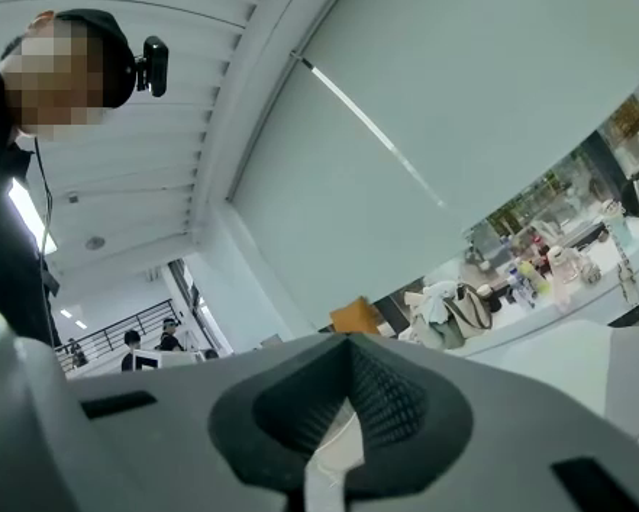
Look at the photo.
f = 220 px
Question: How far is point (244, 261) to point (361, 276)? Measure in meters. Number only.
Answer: 1.282

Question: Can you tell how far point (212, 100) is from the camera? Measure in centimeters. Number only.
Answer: 168.2

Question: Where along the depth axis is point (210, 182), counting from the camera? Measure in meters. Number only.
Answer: 2.235

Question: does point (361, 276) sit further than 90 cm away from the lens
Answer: Yes

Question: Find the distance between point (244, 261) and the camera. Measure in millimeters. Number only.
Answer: 2279

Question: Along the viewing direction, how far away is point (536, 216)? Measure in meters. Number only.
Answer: 0.857

